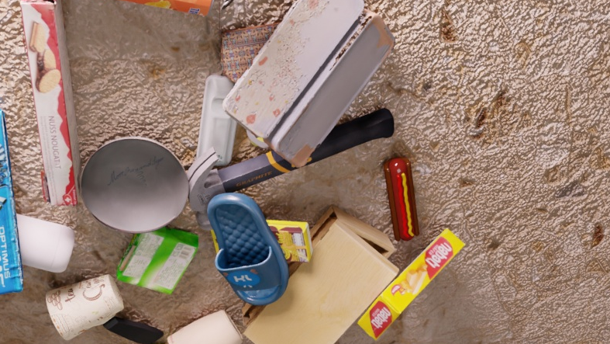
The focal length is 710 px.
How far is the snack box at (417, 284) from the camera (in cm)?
110.5
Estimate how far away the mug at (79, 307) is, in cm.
111.2
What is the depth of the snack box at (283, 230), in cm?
106.6
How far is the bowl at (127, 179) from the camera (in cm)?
98.3
